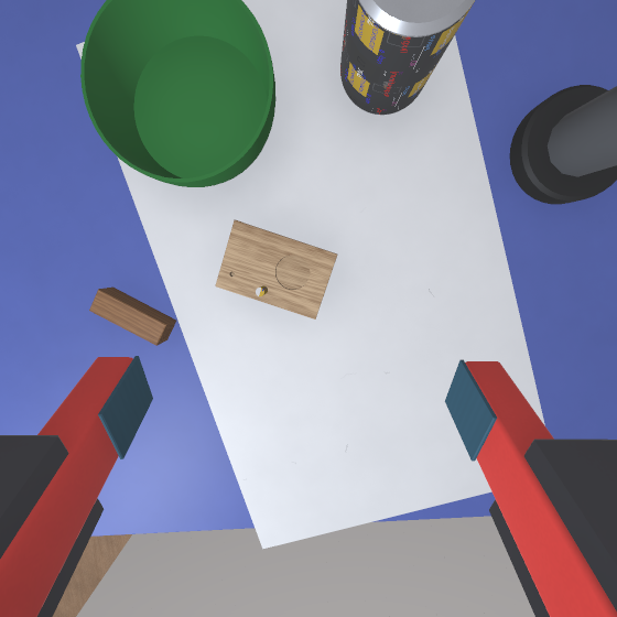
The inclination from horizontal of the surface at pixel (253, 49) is 77°.
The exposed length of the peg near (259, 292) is 1.8 cm.
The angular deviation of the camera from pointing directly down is 9°.
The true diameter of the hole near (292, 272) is 2.9 cm.
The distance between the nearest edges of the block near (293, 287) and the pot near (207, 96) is 3.1 cm.
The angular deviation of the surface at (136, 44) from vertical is 15°.
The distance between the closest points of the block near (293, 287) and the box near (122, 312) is 6.2 cm.
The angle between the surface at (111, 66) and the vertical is 9°.
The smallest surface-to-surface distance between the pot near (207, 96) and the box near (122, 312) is 11.2 cm.
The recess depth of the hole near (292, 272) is 0.5 cm.
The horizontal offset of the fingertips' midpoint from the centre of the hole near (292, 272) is 3.3 cm.
